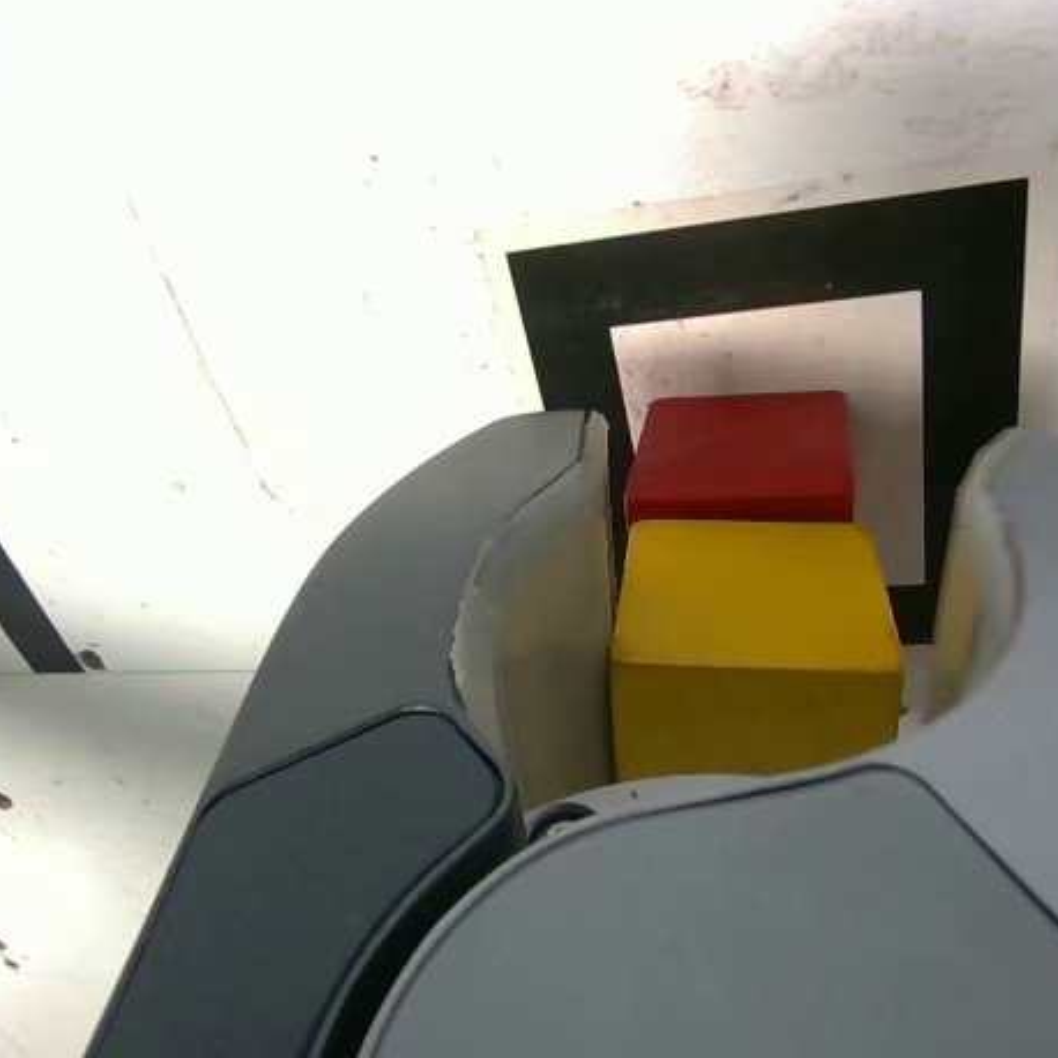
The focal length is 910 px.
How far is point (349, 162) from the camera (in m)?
0.177
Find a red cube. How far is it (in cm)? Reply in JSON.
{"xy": [740, 456], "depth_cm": 16.8}
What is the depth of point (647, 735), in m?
0.128
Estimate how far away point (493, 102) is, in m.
0.166
